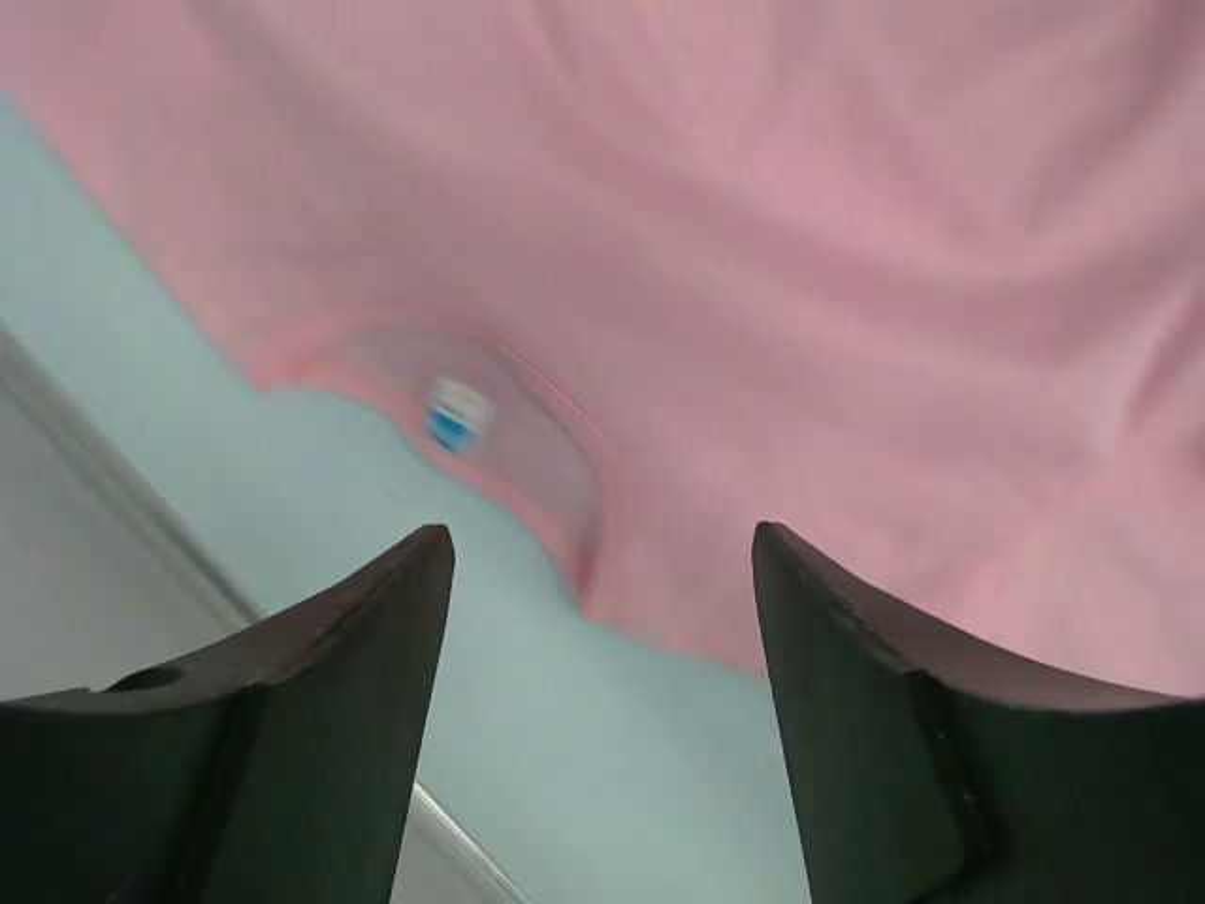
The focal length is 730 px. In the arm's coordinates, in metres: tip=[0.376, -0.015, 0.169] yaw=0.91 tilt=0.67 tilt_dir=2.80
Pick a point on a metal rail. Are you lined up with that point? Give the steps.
Metal rail: at (140, 500)
Where the gripper would land, going straight down: (692, 409)
Error right in the image: about -0.283 m
Error up in the image: about -0.058 m
Image right, in the arm's axes = (cos(yaw), sin(yaw)) = (cos(0.91), sin(0.91)) = (0.614, 0.790)
Image up, in the arm's axes = (-sin(yaw), cos(yaw)) = (-0.790, 0.614)
Move = error right * image right + error up * image up = -0.283 * (0.614, 0.790) + (-0.058) * (-0.790, 0.614) = (-0.128, -0.259) m
Target = tip + move = (0.376, -0.015) + (-0.128, -0.259) = (0.248, -0.274) m
Length of the move = sqrt((-0.128)^2 + (-0.259)^2) = 0.289 m
Lined up (within 0.02 m)? 0.289 >= 0.02, so no
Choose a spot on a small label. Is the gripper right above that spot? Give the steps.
Small label: at (454, 413)
Where the gripper would land, going straight down: (692, 409)
Error right in the image: about -0.103 m
Error up in the image: about -0.006 m
Image right, in the arm's axes = (cos(yaw), sin(yaw)) = (cos(0.91), sin(0.91)) = (0.614, 0.790)
Image up, in the arm's axes = (-sin(yaw), cos(yaw)) = (-0.790, 0.614)
Move = error right * image right + error up * image up = -0.103 * (0.614, 0.790) + (-0.006) * (-0.790, 0.614) = (-0.059, -0.085) m
Target = tip + move = (0.376, -0.015) + (-0.059, -0.085) = (0.317, -0.100) m
Length of the move = sqrt((-0.059)^2 + (-0.085)^2) = 0.103 m
Lined up (within 0.02 m)? 0.103 >= 0.02, so no
